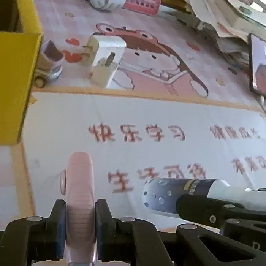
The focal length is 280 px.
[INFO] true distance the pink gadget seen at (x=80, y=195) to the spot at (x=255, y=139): 0.420 m
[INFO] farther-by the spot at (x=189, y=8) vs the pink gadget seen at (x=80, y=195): 0.543 m
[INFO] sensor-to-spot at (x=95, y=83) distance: 0.379 m
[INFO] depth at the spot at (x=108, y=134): 0.320 m
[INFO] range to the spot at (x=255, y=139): 0.473 m
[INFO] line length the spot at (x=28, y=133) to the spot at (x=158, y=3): 0.567 m
